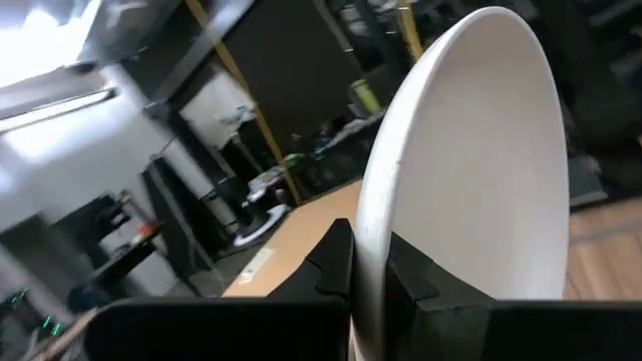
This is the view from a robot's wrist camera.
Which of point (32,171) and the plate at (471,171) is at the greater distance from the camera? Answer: Point (32,171).
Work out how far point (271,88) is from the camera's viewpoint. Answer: Around 3.40 m.
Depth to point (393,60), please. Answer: Around 0.93 m.
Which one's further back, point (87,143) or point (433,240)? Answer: Point (87,143).
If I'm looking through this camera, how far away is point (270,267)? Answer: Around 1.18 m.
